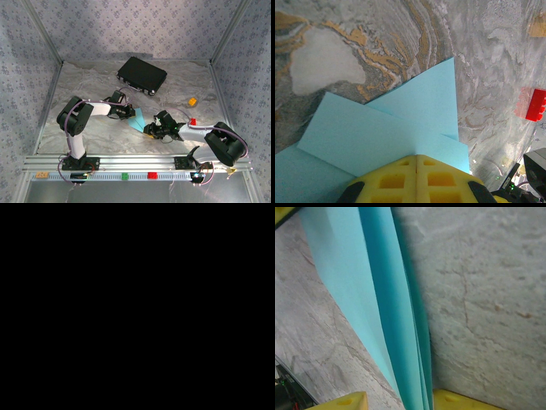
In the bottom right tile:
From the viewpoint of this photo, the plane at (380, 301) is 9.2 cm away.
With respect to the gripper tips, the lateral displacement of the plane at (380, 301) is 0.8 cm to the left.
